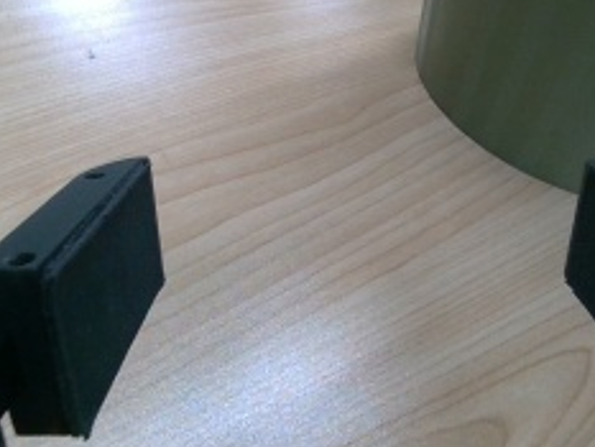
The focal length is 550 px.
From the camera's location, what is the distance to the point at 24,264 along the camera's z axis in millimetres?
74

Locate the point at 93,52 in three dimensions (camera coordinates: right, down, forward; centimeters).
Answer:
(-8.8, -7.4, 24.3)

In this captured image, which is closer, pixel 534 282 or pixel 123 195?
pixel 123 195

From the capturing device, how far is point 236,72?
0.792 ft

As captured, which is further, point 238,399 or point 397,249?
point 397,249

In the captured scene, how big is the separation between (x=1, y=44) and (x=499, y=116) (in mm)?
210

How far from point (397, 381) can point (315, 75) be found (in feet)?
0.473

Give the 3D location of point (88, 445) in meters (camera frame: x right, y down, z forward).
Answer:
(-0.051, 0.054, 0.140)

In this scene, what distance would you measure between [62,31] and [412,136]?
162mm

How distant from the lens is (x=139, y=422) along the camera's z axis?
0.144 m

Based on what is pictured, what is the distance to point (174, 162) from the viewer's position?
20.4cm

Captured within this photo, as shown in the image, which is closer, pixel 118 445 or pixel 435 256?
pixel 118 445

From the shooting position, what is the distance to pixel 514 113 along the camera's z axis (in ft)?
0.660

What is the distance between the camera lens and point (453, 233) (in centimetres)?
19.1

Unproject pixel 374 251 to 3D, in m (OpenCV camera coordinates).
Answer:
(0.026, 0.009, 0.184)

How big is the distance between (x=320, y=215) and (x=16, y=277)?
5.11 inches

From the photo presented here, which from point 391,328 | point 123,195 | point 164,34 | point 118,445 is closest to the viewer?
point 123,195

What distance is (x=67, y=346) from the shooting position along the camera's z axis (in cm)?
7.6

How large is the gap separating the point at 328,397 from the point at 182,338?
1.74 inches

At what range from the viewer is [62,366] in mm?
75

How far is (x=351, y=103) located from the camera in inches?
9.20

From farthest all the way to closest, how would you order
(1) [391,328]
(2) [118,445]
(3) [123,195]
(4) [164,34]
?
(4) [164,34] > (1) [391,328] > (2) [118,445] > (3) [123,195]

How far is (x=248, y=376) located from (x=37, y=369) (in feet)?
0.277
